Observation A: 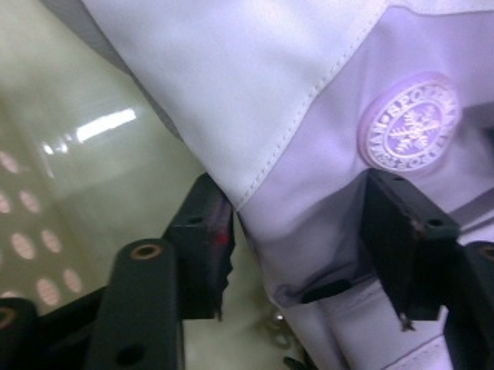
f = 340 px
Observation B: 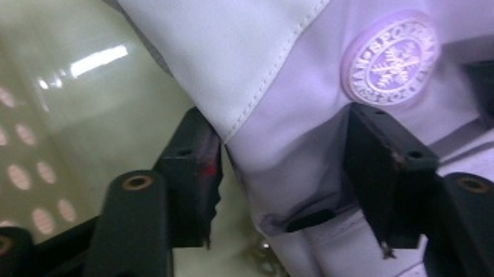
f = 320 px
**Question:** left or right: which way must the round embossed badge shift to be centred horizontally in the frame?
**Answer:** Left

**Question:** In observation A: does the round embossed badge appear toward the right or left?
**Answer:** Right

